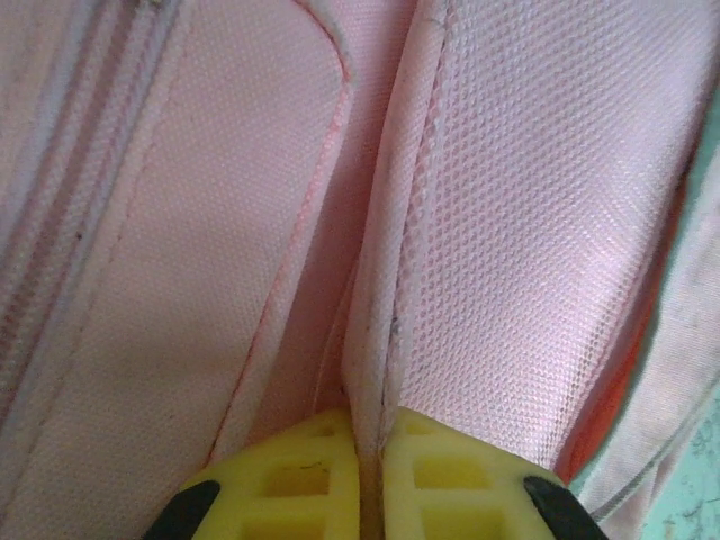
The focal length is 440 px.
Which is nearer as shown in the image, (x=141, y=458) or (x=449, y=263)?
(x=141, y=458)

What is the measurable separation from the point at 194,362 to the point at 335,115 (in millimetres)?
49

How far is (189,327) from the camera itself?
0.07m

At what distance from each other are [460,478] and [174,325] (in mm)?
53

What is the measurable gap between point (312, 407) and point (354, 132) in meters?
0.06

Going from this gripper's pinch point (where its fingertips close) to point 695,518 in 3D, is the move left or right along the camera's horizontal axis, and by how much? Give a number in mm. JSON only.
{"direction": "right", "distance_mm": 237}

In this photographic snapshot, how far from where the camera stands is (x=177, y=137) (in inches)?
2.48

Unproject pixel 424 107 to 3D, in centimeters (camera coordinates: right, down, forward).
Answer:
(1.1, -2.9, 7.8)

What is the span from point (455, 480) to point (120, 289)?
0.06 m

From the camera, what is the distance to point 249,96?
68 mm

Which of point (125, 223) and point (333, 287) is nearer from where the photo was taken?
point (125, 223)

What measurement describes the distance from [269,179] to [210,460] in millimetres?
50

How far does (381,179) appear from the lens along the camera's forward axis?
79mm

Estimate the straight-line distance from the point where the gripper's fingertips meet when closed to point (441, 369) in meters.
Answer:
0.02

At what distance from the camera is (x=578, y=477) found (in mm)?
124

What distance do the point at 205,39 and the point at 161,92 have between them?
0.034ft

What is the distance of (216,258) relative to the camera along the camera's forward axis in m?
0.07

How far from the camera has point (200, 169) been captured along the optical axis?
6.6 cm

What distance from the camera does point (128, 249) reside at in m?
0.06

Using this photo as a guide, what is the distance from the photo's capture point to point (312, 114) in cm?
7.5

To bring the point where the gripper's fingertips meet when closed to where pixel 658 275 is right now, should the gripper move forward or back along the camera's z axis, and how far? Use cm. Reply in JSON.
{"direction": "forward", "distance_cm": 3.2}

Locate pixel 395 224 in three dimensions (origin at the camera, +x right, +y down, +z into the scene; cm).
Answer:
(0.6, -0.8, 7.7)

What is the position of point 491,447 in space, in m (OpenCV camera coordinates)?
(0.021, 0.029, 0.072)

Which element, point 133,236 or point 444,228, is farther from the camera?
point 444,228

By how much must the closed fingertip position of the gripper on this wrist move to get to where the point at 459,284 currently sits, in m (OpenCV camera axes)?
(0.019, -0.031, 0.000)
